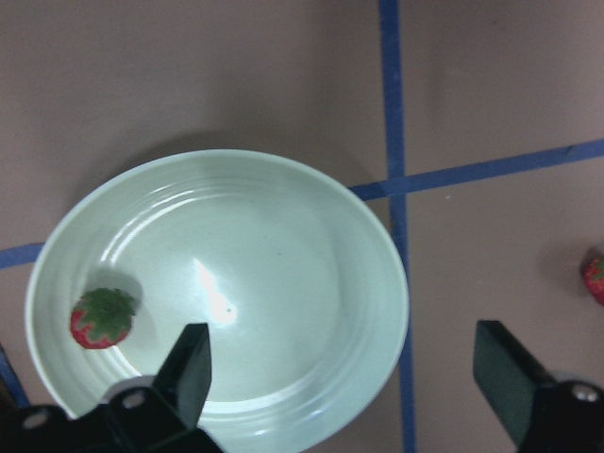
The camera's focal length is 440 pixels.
How far back from the point at x=544, y=411 is the point at x=21, y=81 along the optical axis? Measure in centimeters.

about 10.5 centimeters

Check the photo: how much farther is the point at x=476, y=53 than the point at x=562, y=379? Measure in centimeters.

about 11.5 centimeters

Less than 30 centimeters from the camera: is that where the point at x=61, y=48 is?

yes

